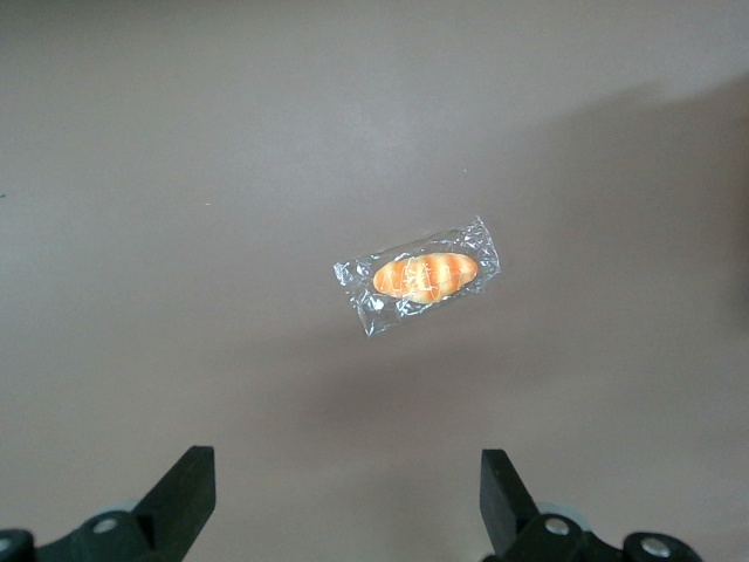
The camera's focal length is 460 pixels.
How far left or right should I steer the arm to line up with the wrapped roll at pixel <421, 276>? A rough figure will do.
7 centimetres right
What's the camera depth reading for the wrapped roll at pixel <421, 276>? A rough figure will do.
59 centimetres
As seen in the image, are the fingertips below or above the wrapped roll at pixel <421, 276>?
below
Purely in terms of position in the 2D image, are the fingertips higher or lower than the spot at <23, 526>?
higher
